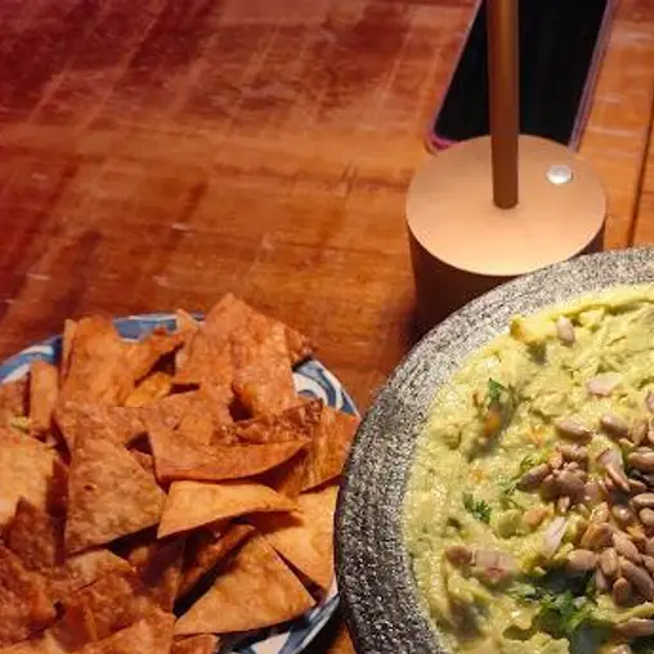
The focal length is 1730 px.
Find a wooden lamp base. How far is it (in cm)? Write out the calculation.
Pixel: (491, 231)
Edge pixels: (411, 259), (596, 177)
Apparent size = √((596 - 411)² + (259 - 177)²) = 202 px
Physical size ≈ 9.5 cm
Depth = focal length × physical size / apparent size = 1730 × 9.5 / 202 = 81.4 cm
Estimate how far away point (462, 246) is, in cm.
79.6
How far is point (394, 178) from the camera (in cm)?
92.1
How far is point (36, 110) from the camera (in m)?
0.975
